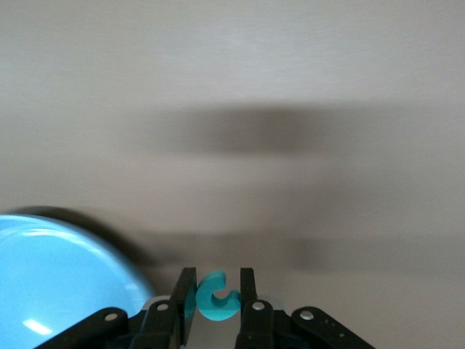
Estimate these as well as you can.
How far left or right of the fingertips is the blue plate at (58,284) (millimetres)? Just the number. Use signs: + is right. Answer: -135
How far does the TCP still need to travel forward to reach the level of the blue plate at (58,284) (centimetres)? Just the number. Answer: 6.2
